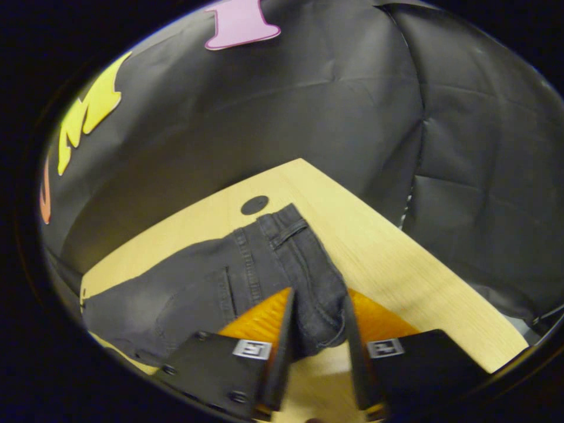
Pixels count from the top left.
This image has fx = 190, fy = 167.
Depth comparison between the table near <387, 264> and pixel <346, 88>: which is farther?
Pixel <346, 88>.
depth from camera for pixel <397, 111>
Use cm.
34.1 cm.
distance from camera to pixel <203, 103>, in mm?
284 mm.
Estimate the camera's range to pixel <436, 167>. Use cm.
37.1 cm.
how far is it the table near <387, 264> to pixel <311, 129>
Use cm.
34.8 cm.
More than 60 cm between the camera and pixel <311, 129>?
No.
